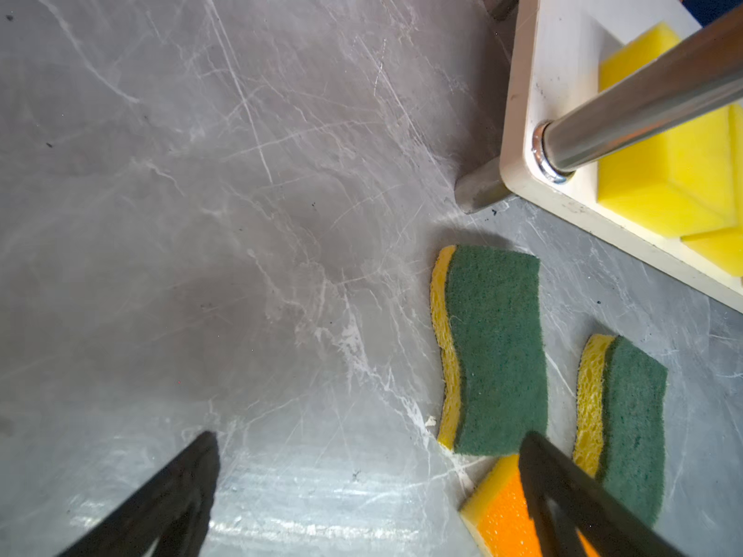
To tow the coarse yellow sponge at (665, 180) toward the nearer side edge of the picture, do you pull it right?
Yes.
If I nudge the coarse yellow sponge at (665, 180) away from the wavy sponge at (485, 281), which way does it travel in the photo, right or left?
Right.
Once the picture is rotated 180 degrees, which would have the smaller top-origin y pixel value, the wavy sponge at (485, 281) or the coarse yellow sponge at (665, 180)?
The wavy sponge.
